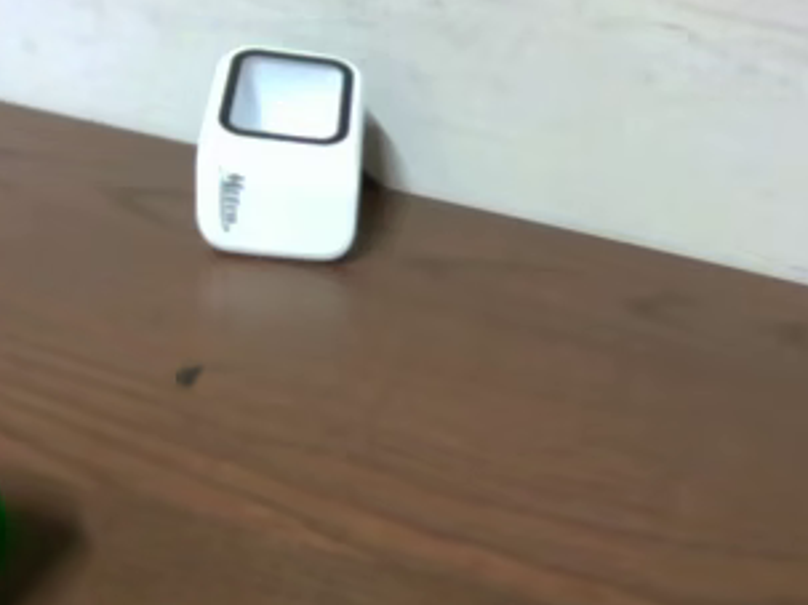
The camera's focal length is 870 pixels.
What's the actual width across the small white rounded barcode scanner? 3.4 in.
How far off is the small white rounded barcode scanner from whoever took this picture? 19.4 in.
